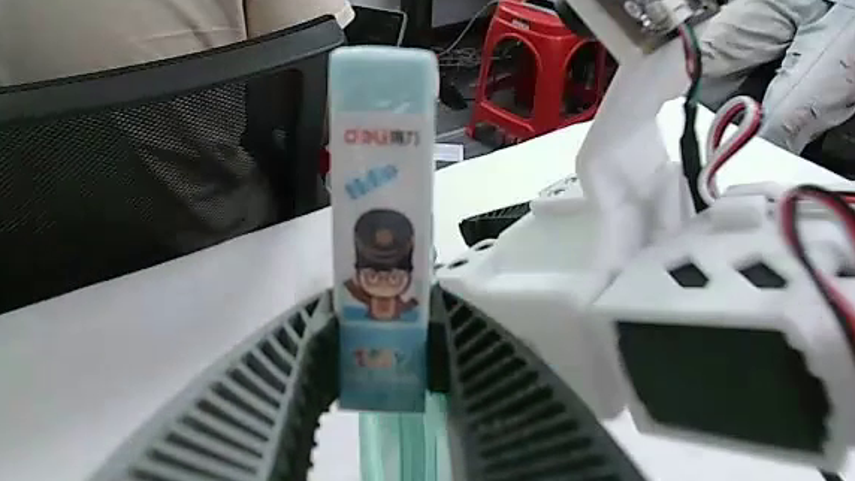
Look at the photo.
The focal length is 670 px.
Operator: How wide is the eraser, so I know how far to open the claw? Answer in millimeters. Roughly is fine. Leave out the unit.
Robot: 18
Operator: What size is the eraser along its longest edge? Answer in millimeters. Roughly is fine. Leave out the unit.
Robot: 67
